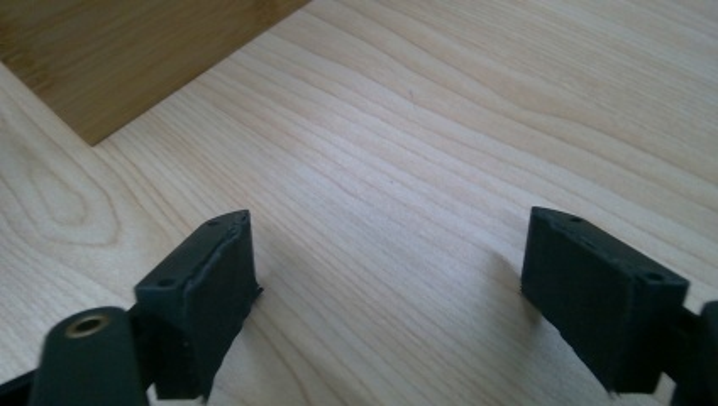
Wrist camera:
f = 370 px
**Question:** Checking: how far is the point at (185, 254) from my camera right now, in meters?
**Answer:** 0.067 m.

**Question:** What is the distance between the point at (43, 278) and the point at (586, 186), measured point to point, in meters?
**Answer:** 0.165 m.

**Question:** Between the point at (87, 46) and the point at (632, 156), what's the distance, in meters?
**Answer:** 0.175 m.

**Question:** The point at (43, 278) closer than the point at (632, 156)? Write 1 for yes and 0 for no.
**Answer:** 1

